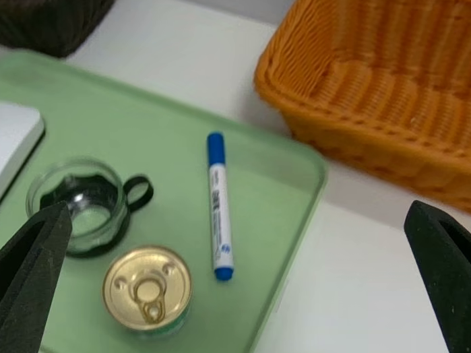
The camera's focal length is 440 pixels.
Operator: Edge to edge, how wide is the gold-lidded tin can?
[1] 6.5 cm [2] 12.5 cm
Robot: 1
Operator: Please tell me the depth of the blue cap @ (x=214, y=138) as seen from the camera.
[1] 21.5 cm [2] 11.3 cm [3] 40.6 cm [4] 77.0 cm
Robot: 3
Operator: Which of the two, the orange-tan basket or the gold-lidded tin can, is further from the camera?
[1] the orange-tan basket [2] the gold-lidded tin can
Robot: 1
